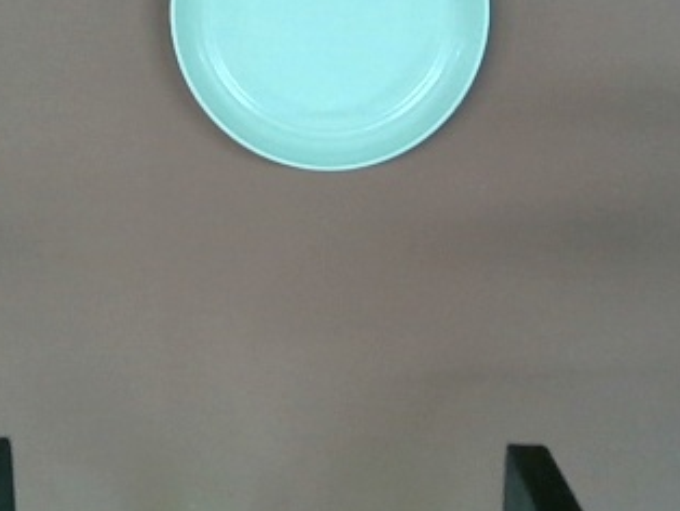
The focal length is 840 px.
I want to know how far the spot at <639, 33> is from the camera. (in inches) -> 21.3in
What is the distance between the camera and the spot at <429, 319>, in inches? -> 24.6in
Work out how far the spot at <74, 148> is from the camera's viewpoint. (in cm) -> 56.4cm
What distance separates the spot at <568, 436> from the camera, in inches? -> 26.5in
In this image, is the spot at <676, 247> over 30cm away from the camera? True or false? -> true
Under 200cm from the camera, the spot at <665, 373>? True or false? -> true
